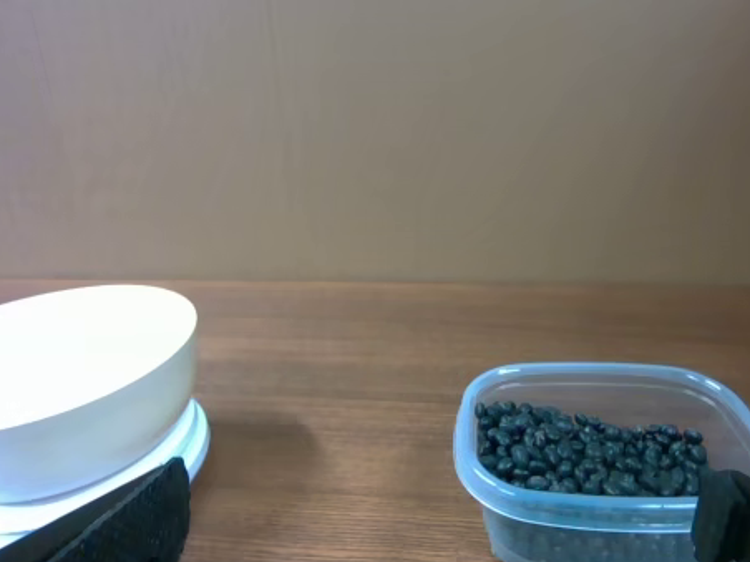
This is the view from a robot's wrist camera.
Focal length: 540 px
How far would my fingertips travel in a straight line to get to the bowl @ (60, 370)? Tell me briefly.
From the end effector fingertips to the bowl @ (60, 370) it is 39.5 cm.
